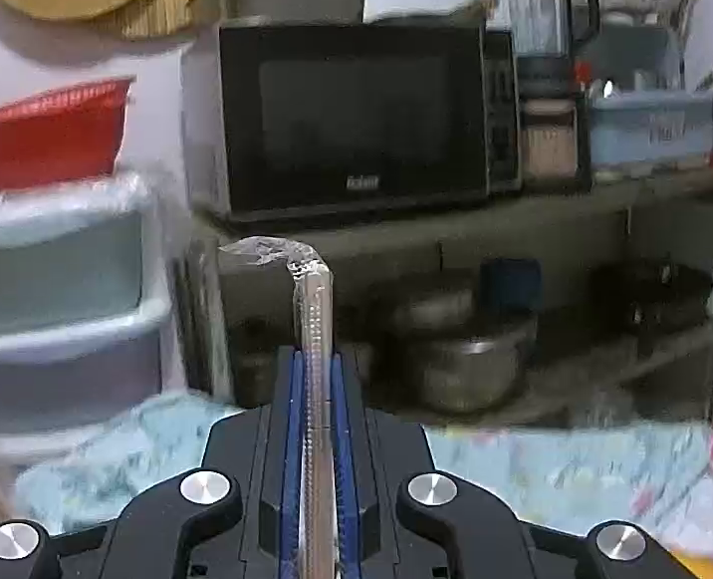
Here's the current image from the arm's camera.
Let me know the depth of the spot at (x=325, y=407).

10.9 cm

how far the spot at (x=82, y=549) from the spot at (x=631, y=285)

142.2 cm

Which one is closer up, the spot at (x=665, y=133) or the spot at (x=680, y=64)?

the spot at (x=665, y=133)

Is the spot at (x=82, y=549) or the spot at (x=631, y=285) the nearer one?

the spot at (x=82, y=549)

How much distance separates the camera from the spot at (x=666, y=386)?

137.2 cm

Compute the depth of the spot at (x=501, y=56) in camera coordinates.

88.4 cm

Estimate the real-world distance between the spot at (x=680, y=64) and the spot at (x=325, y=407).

178.2 cm

